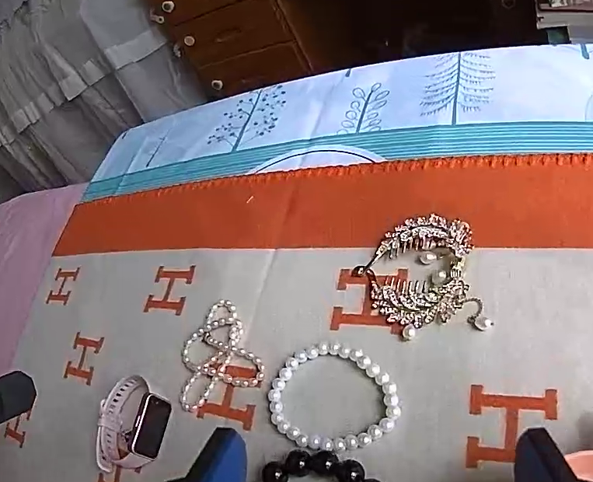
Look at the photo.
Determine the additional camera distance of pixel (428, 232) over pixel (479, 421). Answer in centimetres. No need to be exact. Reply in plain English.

Roughly 7 cm.

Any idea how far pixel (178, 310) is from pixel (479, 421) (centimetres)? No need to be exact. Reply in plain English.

About 24 cm.

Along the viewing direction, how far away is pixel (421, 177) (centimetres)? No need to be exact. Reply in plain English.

Looks like 33 cm.

